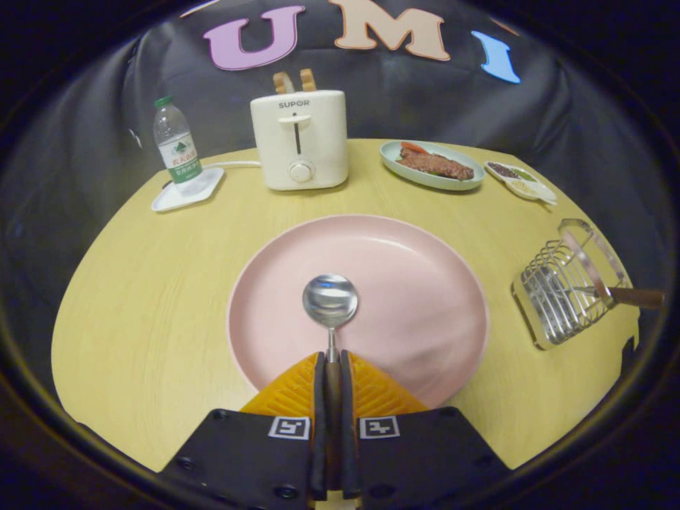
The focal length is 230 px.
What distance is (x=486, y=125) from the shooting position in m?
0.537

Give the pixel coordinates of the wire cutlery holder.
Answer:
(562, 291)

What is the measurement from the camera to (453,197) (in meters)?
0.338

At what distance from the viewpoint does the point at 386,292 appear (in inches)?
7.99

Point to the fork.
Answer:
[630, 297]

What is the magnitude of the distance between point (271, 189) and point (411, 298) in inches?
11.19

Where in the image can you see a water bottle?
[177,141]

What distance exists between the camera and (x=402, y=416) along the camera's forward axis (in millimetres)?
62

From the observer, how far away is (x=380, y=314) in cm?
18.7

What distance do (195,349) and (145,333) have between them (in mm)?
76

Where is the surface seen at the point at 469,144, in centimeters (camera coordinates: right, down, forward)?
(43.4, -43.1, 60.8)

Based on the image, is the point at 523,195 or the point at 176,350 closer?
the point at 176,350

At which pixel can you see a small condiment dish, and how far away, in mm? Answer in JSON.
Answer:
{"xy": [523, 181], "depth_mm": 387}

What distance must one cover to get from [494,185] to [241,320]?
1.671 ft

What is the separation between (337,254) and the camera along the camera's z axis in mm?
233

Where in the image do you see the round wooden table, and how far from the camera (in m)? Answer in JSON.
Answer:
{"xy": [147, 311], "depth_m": 0.184}

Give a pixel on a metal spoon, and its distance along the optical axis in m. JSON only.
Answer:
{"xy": [331, 301], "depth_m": 0.189}

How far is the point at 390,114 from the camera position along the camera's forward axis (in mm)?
553

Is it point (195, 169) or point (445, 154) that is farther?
point (445, 154)

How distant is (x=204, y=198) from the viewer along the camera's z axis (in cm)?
32.4

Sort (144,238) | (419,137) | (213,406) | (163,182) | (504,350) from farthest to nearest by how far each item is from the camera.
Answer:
(419,137), (163,182), (144,238), (504,350), (213,406)

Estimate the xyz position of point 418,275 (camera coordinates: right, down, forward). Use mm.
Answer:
(76, 22, 215)

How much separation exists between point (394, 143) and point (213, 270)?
1.450 ft
